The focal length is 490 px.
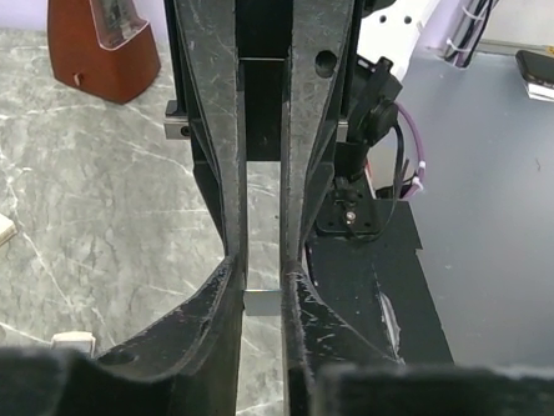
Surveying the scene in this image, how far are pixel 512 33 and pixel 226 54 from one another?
81.7 centimetres

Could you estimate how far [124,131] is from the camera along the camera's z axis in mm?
559

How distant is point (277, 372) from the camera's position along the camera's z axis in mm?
403

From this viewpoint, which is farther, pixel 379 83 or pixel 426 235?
pixel 426 235

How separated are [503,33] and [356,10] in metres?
0.76

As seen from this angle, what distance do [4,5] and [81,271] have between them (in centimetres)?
45.5

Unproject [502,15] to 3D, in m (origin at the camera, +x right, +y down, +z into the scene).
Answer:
(0.368, -0.314, 0.789)

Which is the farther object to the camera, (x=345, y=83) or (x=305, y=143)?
(x=345, y=83)

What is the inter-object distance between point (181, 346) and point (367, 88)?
1.279ft

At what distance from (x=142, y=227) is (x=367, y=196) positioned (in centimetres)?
23.8

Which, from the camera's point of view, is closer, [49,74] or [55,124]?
[55,124]

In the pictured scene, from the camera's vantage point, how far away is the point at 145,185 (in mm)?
511

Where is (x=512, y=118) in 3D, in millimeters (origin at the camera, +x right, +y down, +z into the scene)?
(338, -129, 695)

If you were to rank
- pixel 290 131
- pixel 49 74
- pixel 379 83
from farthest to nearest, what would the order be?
1. pixel 49 74
2. pixel 379 83
3. pixel 290 131

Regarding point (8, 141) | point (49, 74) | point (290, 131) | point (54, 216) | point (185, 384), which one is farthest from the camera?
point (49, 74)

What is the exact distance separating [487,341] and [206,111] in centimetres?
39.7

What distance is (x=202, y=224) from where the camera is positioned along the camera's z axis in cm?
49.1

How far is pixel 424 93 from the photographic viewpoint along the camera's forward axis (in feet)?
2.30

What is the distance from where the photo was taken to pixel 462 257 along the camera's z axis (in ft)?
1.67

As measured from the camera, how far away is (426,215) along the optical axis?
0.54 m

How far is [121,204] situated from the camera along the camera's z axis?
1.613ft

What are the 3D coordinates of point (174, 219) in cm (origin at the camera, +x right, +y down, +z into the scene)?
(-10.2, 1.1, 48.9)

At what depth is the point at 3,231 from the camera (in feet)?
1.42
